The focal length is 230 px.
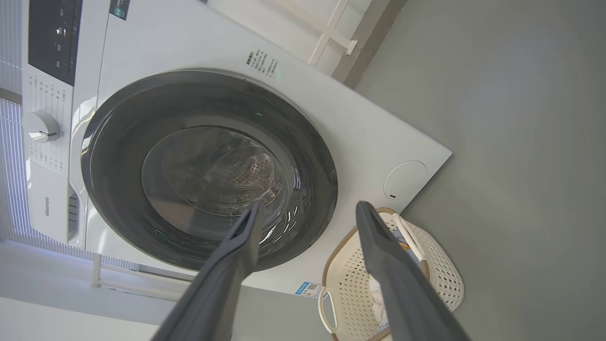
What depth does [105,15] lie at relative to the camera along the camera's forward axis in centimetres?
31.3

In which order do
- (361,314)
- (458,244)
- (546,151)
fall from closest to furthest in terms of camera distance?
1. (546,151)
2. (458,244)
3. (361,314)

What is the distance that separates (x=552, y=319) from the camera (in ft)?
0.989

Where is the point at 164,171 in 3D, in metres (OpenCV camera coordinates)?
(-0.269, 0.004, 0.466)

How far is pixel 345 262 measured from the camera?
60.0cm

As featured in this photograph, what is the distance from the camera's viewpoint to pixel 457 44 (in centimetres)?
65.5

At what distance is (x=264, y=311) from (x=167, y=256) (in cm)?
77.5

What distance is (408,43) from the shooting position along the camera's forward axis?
34.68 inches

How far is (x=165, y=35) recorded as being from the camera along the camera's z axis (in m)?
0.335

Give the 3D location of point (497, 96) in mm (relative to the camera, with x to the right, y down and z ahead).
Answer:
(421, -156, 495)

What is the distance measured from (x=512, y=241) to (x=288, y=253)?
425 millimetres

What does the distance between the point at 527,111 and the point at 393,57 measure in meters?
0.613

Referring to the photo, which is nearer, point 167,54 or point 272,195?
point 167,54

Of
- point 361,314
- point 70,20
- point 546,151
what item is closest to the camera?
point 70,20

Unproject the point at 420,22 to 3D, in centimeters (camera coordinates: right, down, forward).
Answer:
(44.2, -54.7, 86.1)

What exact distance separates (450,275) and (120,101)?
591 mm

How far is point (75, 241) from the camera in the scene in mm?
495

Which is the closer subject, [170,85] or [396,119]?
[170,85]

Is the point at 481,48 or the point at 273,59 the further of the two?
the point at 481,48

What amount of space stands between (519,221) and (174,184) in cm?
64.0

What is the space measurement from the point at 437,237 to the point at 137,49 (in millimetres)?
643

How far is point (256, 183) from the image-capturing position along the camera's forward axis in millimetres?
538

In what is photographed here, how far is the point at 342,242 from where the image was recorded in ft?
1.901
